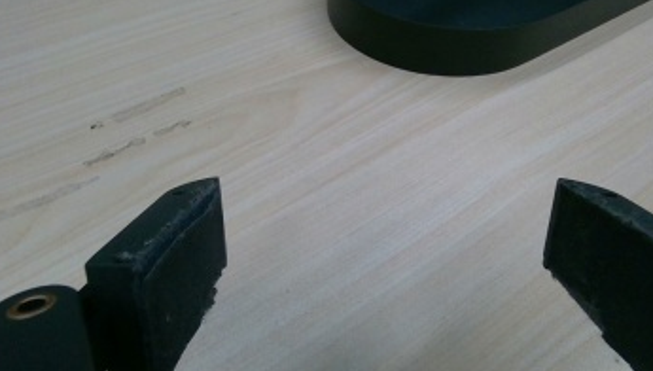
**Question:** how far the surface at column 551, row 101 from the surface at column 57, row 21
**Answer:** ~0.316 meters

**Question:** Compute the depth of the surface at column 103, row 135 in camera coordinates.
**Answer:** I'd say 0.216 meters.

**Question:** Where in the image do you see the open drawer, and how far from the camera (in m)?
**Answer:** I can't find the open drawer in this picture.

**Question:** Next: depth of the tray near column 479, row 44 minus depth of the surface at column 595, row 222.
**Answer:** Depth difference is 0.137 meters.

